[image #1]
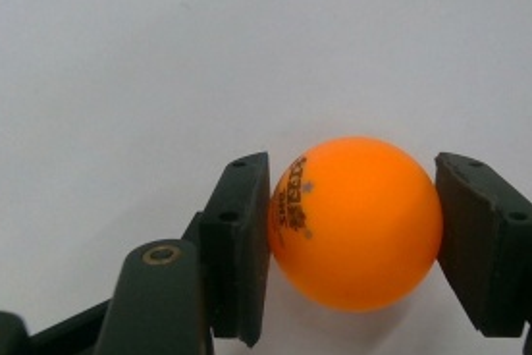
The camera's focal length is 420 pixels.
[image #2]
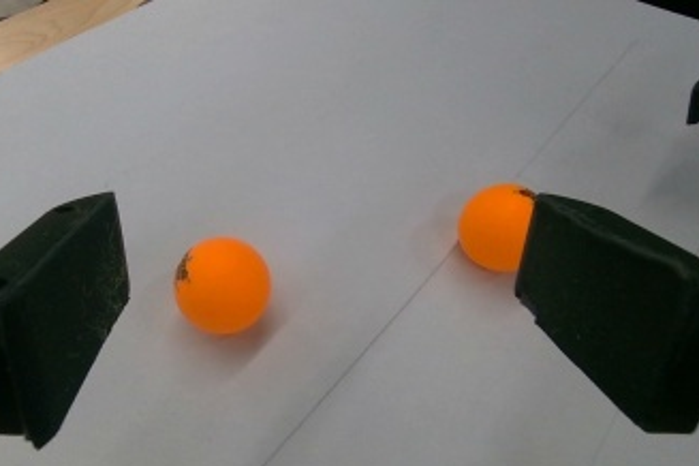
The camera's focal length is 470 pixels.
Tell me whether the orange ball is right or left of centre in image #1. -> right
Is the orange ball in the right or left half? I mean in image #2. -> left
